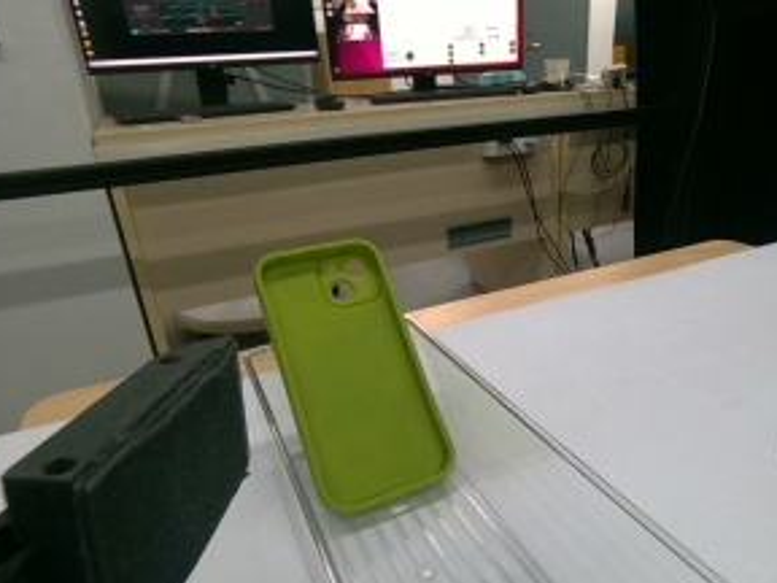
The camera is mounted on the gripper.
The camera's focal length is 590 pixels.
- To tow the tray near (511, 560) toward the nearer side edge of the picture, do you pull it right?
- Yes
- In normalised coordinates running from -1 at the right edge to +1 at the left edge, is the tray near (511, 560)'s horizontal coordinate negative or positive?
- Negative
